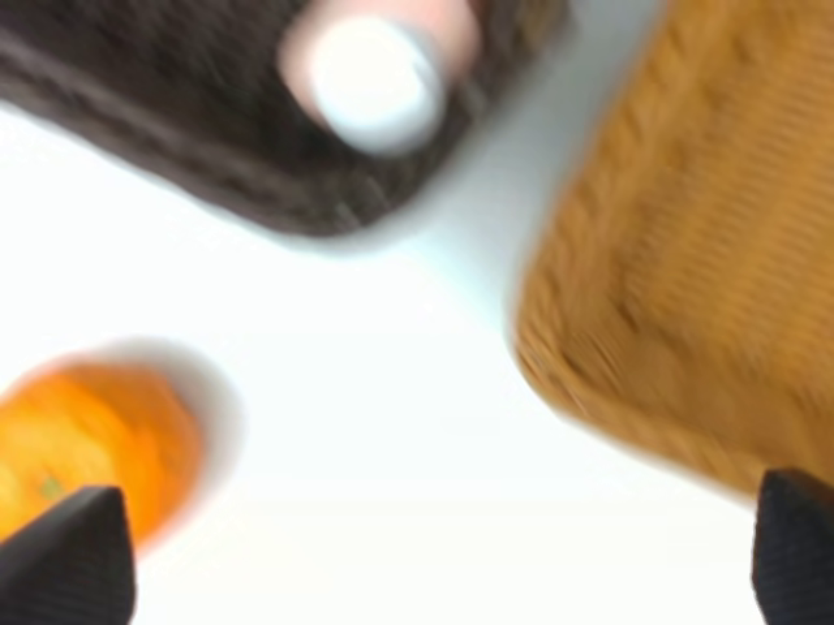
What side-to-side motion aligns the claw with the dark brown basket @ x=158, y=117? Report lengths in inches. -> left: 2.7in
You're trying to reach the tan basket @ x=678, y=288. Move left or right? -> right
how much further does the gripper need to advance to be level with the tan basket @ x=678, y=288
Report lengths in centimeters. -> 16.3cm
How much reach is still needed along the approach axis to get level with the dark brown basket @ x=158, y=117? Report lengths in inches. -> 4.0in
